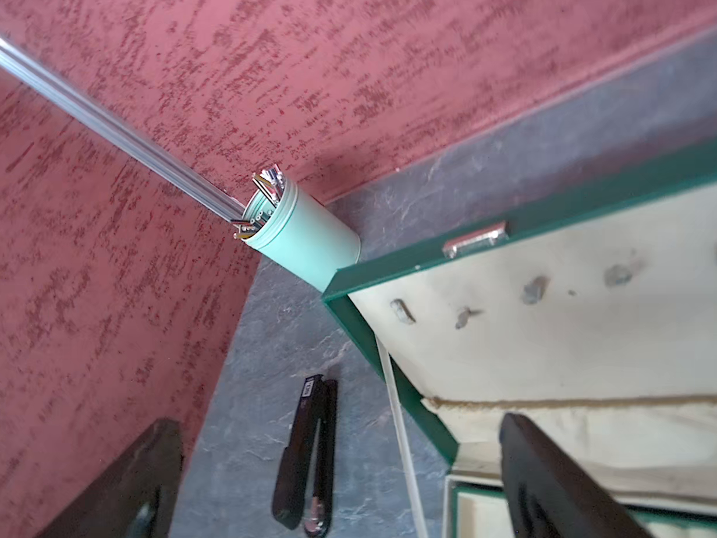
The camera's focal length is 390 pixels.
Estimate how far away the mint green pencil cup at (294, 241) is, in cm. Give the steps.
True size ≈ 10.1 cm
Edge pixels: (277, 263), (323, 206)
Size in the image = √((323 - 277)² + (263 - 206)²) = 73 px
Distance = focal length · true size / size in the image = 390 · 10.1 / 73 = 54.0 cm
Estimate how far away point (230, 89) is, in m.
0.623
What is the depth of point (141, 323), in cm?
70.8
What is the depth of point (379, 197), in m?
0.643
